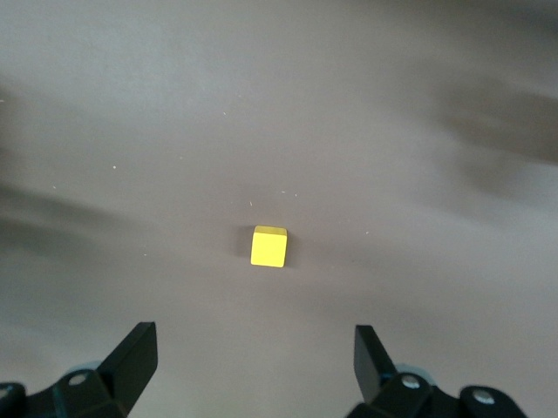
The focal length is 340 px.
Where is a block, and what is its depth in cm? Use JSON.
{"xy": [268, 246], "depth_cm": 50.0}
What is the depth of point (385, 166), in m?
0.529
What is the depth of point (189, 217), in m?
0.541
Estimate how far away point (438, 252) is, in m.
0.556
